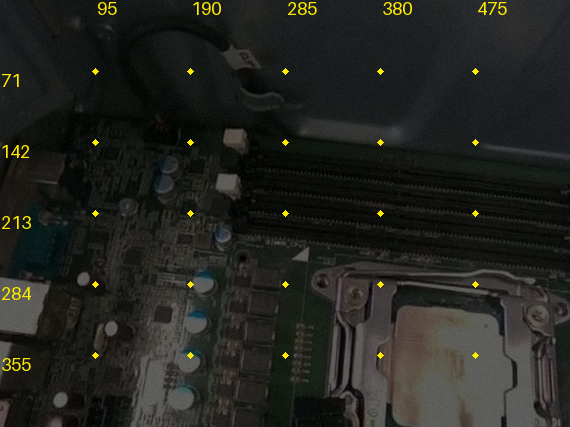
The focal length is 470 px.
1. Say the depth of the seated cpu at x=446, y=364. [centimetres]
From where the picture was taken, the seated cpu at x=446, y=364 is about 16.2 cm away.
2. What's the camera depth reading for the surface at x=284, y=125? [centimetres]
Looking through the camera, the surface at x=284, y=125 is about 20.2 cm away.
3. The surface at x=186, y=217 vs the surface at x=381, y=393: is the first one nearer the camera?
No
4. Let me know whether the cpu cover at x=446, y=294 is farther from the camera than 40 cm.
No
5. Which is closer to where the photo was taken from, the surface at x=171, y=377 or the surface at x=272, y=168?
In the depth comparison of the surface at x=171, y=377 and the surface at x=272, y=168, the closer one is the surface at x=171, y=377.
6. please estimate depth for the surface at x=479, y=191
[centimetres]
The surface at x=479, y=191 has a depth from the camera of 19.4 cm.
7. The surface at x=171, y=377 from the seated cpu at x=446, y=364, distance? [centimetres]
The surface at x=171, y=377 and the seated cpu at x=446, y=364 sit about 9.9 cm from each other.
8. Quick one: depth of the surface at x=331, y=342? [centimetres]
The z-distance from the camera to the surface at x=331, y=342 is 17.0 cm.
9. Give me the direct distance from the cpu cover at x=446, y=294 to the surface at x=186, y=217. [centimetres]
Going straight from the cpu cover at x=446, y=294 to the surface at x=186, y=217 covers 10.7 cm.
